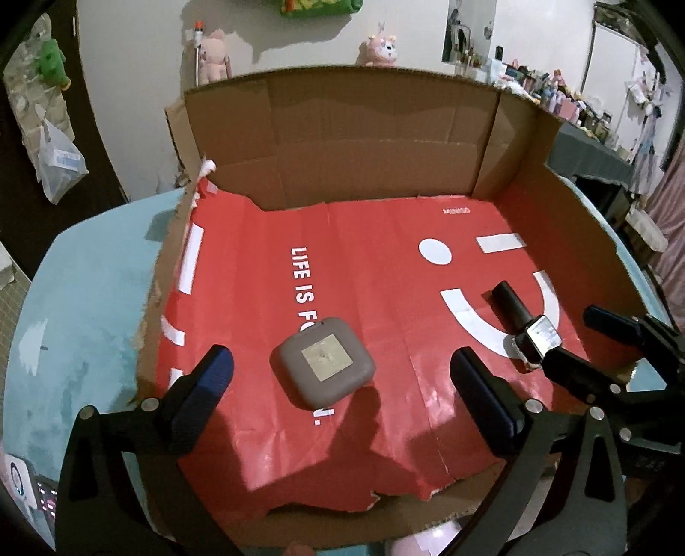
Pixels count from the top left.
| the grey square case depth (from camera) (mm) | 142 |
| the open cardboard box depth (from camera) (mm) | 210 |
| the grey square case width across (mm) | 46 |
